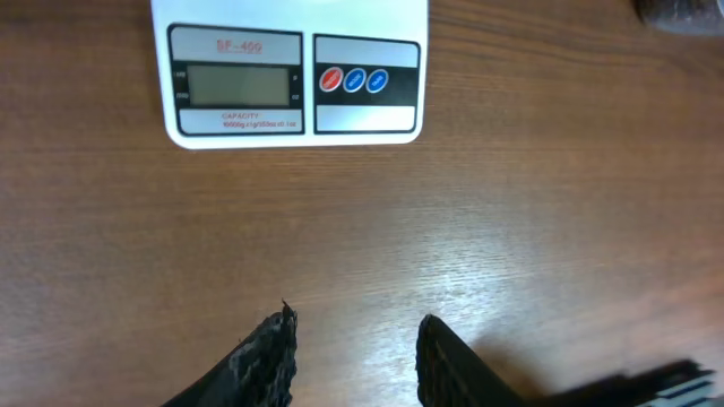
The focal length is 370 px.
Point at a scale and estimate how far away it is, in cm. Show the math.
Position in the image: (290, 72)
Edges: (160, 74), (425, 74)
Size in the image = 425 − 160 = 265 px
Physical size ≈ 15.2 cm
Distance = focal length × physical size / size in the image = 370 × 15.2 / 265 = 21.2 cm
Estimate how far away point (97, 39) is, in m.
0.190
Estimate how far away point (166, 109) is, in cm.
19.0
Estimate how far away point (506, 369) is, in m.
0.321
